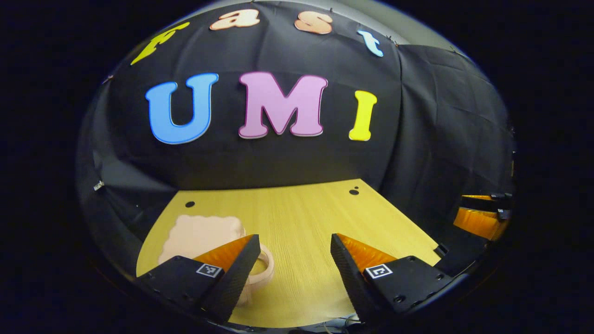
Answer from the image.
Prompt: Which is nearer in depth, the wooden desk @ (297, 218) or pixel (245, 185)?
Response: The wooden desk @ (297, 218).

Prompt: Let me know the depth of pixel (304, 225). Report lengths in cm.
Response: ~53.1 cm.

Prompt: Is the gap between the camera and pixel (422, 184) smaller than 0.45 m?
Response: No.

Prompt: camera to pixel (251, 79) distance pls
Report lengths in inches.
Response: ~17.5 in.

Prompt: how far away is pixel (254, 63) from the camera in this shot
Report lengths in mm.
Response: ~414 mm.

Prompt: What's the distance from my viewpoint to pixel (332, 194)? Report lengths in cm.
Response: ~73.3 cm.

